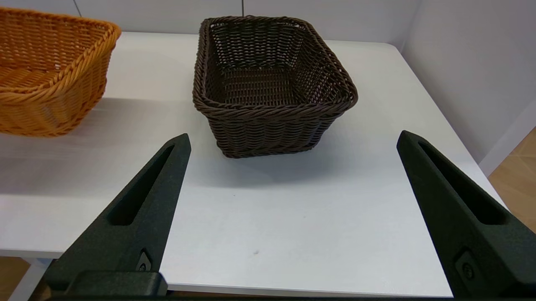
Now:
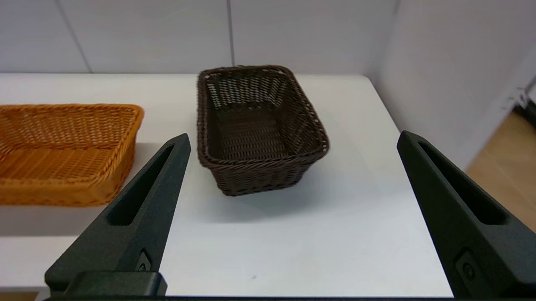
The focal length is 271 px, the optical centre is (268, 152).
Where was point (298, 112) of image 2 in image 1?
[317, 65]
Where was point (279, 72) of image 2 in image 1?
[296, 25]
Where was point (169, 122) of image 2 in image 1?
[167, 79]
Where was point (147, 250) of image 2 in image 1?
on the gripper
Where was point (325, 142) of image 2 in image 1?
[351, 93]
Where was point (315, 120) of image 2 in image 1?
[340, 70]
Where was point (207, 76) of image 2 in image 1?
[212, 25]
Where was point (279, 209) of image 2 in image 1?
[290, 174]
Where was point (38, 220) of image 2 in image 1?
out of view
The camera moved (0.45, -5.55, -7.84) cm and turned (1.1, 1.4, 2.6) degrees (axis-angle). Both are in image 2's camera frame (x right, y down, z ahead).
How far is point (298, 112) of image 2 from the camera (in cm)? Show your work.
In image 1: (317, 65)
Lens distortion: small
Corrected for the turn = (317, 65) rotated by (-1.1, -1.4, -2.6) degrees = (306, 69)
Disparity in y = 69 - 112 = -43 px
Pixels from centre = 69 - 152 = -83 px
Depth = (focal length * move down - pixels from centre * move ahead) / disparity = (271 * (-5.55) - (-83) * (-7.84)) / (-43) = (-1504.05 - 650.72) / (-43) = -2154.77 / (-43) = 50.1 cm
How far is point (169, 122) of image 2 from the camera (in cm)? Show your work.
In image 1: (167, 79)
Lens distortion: small
Corrected for the turn = (167, 79) rotated by (-1.1, -1.4, -2.6) degrees = (157, 89)
Disparity in y = 89 - 122 = -33 px
Pixels from centre = 89 - 152 = -63 px
Depth = (focal length * move down - pixels from centre * move ahead) / disparity = (271 * (-5.55) - (-63) * (-7.84)) / (-33) = (-1504.05 - 493.92) / (-33) = -1997.97 / (-33) = 60.5 cm
